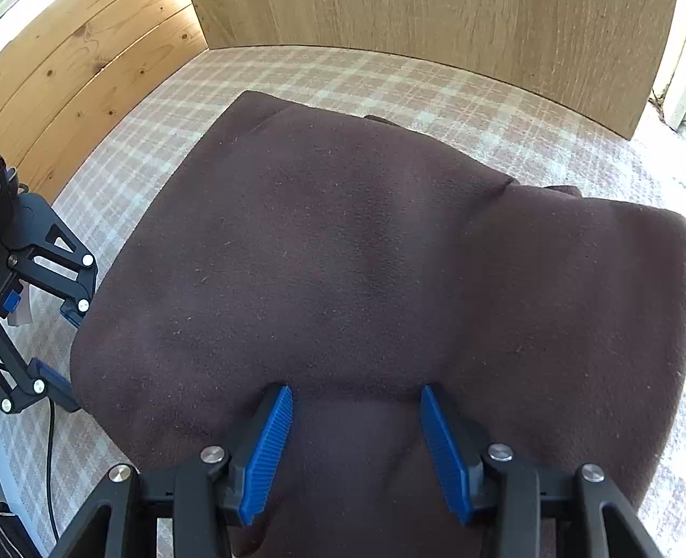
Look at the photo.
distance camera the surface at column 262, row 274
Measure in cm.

Depth: 13.3 centimetres.

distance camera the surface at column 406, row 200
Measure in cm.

Depth: 13.2 centimetres.

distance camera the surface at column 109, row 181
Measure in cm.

Depth: 28.7 centimetres.

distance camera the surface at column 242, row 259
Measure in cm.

Depth: 13.7 centimetres.

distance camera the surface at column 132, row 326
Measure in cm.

Depth: 13.3 centimetres.

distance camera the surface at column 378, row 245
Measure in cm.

Depth: 12.9 centimetres.

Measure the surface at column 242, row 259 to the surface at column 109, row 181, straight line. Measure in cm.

approx 28.0 centimetres

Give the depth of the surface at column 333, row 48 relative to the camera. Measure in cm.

The surface at column 333, row 48 sits about 28.0 centimetres away.

